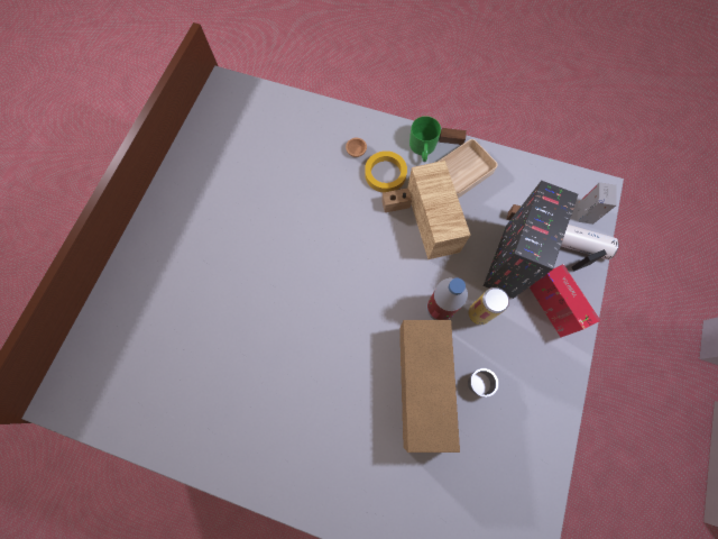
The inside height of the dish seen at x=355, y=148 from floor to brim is 15 mm.
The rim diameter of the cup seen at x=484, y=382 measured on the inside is 50 mm.
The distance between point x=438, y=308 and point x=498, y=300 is 121 mm.
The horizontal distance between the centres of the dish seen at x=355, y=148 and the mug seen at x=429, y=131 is 174 mm.
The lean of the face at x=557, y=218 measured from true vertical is 90°.
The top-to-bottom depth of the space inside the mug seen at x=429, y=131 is 63 mm.
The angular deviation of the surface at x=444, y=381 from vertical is 90°.
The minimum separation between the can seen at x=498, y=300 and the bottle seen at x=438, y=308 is 31 mm.
